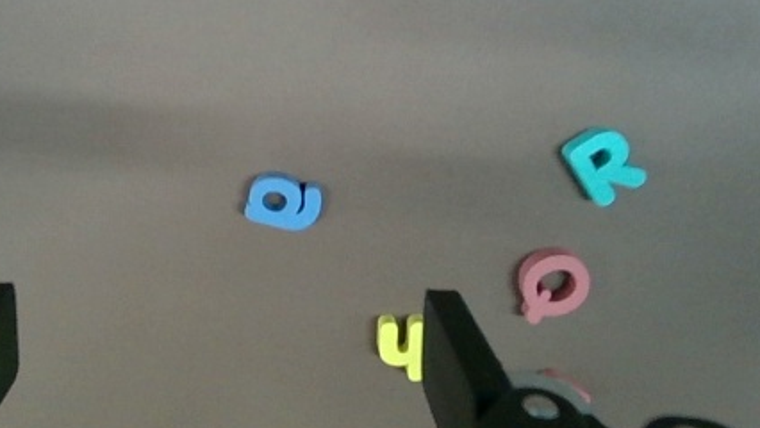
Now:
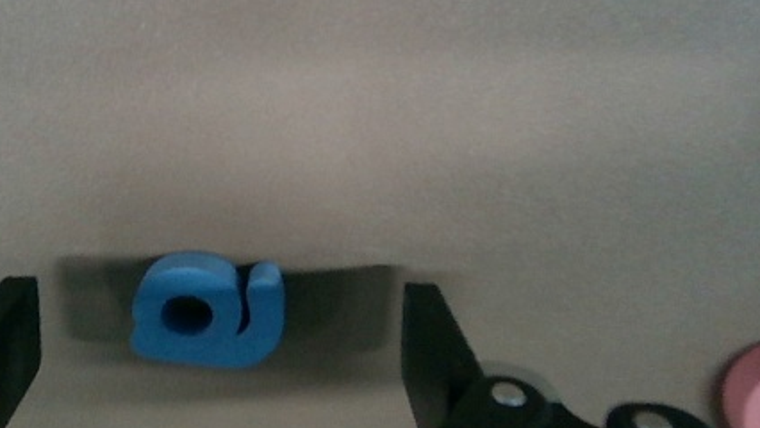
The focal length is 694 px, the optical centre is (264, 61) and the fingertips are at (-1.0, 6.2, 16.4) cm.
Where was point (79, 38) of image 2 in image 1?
[249, 72]
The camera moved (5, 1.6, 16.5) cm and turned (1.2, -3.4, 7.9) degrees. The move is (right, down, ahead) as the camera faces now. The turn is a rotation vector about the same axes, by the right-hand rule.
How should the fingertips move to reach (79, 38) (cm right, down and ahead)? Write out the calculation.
Match in image 1: (249, 72)
Lens distortion: small
Corrected for the turn = (249, 72) rotated by (-1.2, 3.4, -7.9) degrees = (293, 86)
Disparity in x = 293 - 79 = 214 px
Pixels from centre = 293 - 264 = 29 px
Depth = (focal length * move right - pixels from centre * move ahead) / disparity = (694 * 5 - 29 * 16.5) / 214 = (3470 - 478.5) / 214 = 2991.5 / 214 = 14.0 cm
Right of the camera = (x - centre x) * depth / focal length = (79 - 264) * 14.0 / 694 = -3.7 cm
Down from the camera = (y - centre y) * depth / focal length = (38 - 61) * 14.0 / 694 = -0.5 cm
From the fingertips = (right, down, depth) - fingertips = (-3.7, -0.5, 14.0) - (-1.0, 6.2, 16.4) = (-2.7, -6.7, -2.4) cm
Between the fingers? no
